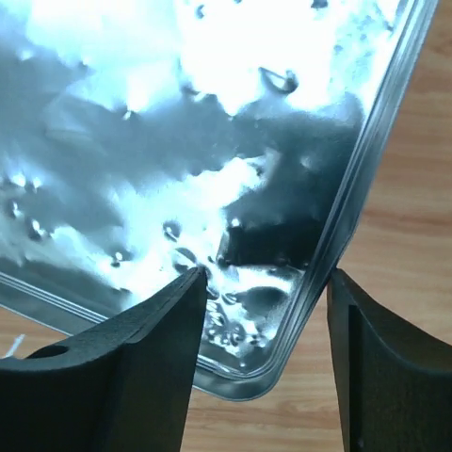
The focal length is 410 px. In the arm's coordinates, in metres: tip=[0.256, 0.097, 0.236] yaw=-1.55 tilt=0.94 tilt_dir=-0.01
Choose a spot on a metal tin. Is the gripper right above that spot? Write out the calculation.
Metal tin: at (166, 150)
Going straight down, the gripper lands at: (264, 275)
Gap right in the picture ≈ -0.036 m
Gap up in the picture ≈ 0.047 m
Picture right, in the arm's axes = (cos(yaw), sin(yaw)) = (cos(-1.55), sin(-1.55)) = (0.021, -1.000)
Picture up, in the arm's axes = (-sin(yaw), cos(yaw)) = (1.000, 0.021)
Move = gap right × picture right + gap up × picture up = -0.036 × (0.021, -1.000) + 0.047 × (1.000, 0.021) = (0.046, 0.037) m
New position = tip + move = (0.256, 0.097) + (0.046, 0.037) = (0.302, 0.134) m
Length of the move = √(0.046² + 0.037²) = 0.059 m
Lined up (within 0.02 m)? 0.059 ≥ 0.02, so no
